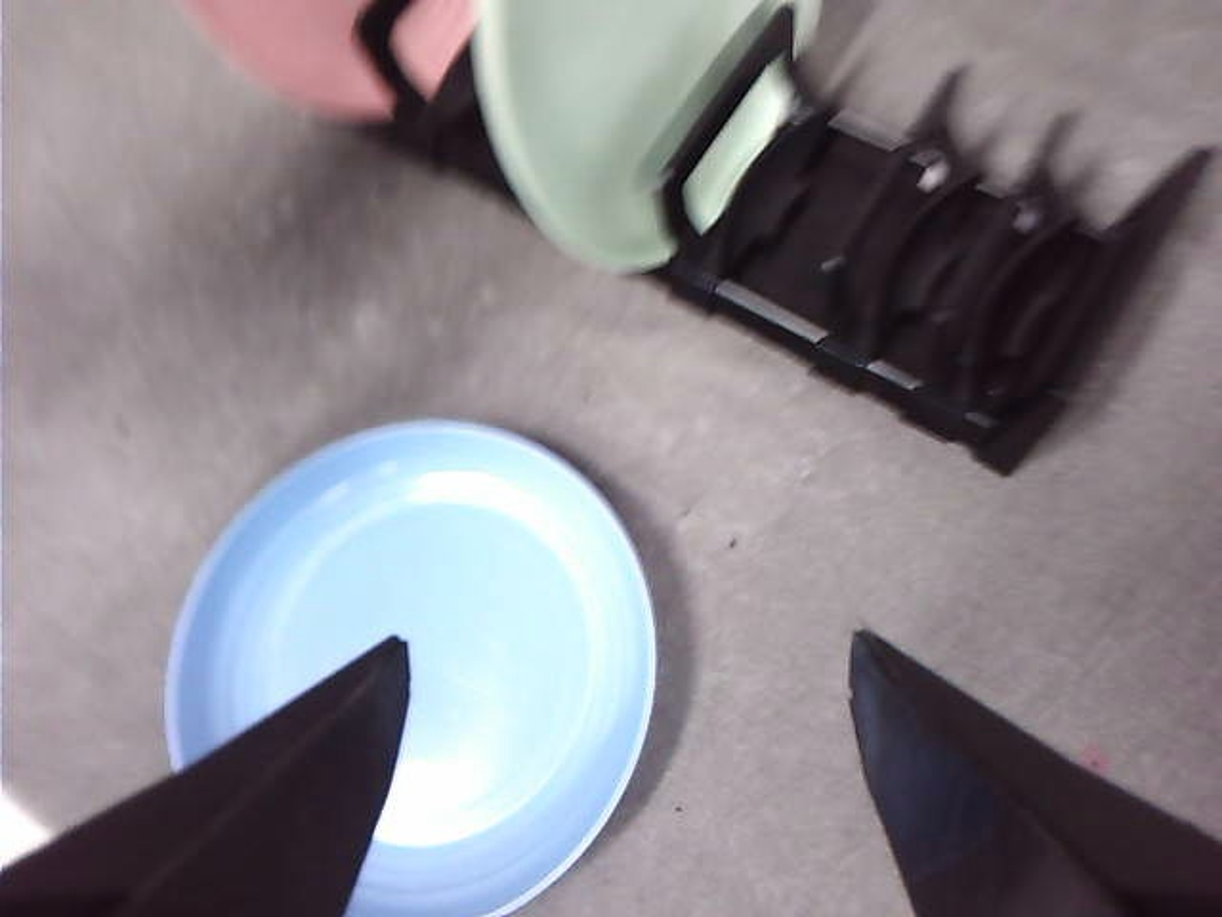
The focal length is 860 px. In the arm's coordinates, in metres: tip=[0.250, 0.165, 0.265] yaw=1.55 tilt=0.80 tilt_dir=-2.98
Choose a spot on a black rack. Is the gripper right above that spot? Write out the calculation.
Black rack: pixel (833, 281)
Going straight down, the gripper lands at: (732, 773)
Error right in the picture ≈ 0.049 m
Error up in the picture ≈ 0.171 m
Picture right, in the arm's axes = (cos(yaw), sin(yaw)) = (cos(1.55), sin(1.55)) = (0.021, 1.000)
Picture up, in the arm's axes = (-sin(yaw), cos(yaw)) = (-1.000, 0.021)
Move = error right * picture right + error up * picture up = 0.049 * (0.021, 1.000) + 0.171 * (-1.000, 0.021) = (-0.170, 0.053) m
Goal = tip + move = (0.250, 0.165) + (-0.170, 0.053) = (0.080, 0.218) m
Length of the move = sqrt((-0.170)^2 + 0.053^2) = 0.178 m
Lined up (within 0.02 m)? 0.178 >= 0.02, so no
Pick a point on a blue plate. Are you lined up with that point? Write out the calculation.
Blue plate: pixel (447, 535)
Going straight down, the gripper lands at: (732, 773)
Error right in the picture ≈ -0.118 m
Error up in the picture ≈ 0.096 m
Picture right, in the arm's axes = (cos(yaw), sin(yaw)) = (cos(1.55), sin(1.55)) = (0.021, 1.000)
Picture up, in the arm's axes = (-sin(yaw), cos(yaw)) = (-1.000, 0.021)
Move = error right * picture right + error up * picture up = -0.118 * (0.021, 1.000) + 0.096 * (-1.000, 0.021) = (-0.098, -0.116) m
Goal = tip + move = (0.250, 0.165) + (-0.098, -0.116) = (0.152, 0.049) m
Length of the move = sqrt((-0.098)^2 + (-0.116)^2) = 0.152 m
Lined up (within 0.02 m)? 0.152 >= 0.02, so no
